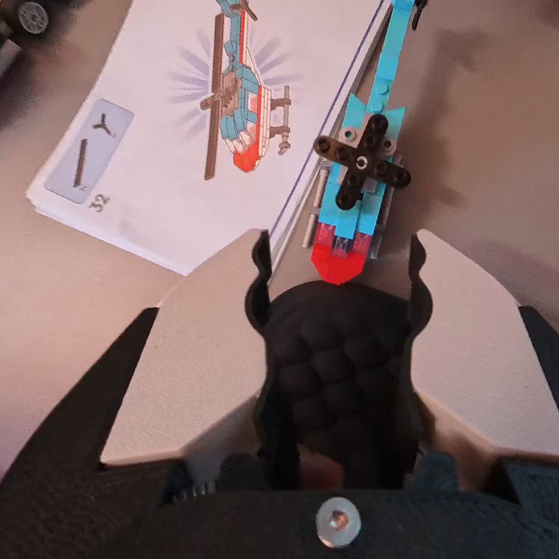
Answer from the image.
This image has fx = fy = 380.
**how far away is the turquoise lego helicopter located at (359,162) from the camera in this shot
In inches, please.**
6

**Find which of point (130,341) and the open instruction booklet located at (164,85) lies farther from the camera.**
open instruction booklet located at (164,85)

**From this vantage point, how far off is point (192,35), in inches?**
8

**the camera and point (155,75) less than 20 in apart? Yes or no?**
yes

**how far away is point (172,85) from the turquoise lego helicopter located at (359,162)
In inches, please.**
5

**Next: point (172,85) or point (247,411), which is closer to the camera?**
point (247,411)

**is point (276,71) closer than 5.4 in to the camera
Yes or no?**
no

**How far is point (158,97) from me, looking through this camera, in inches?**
8

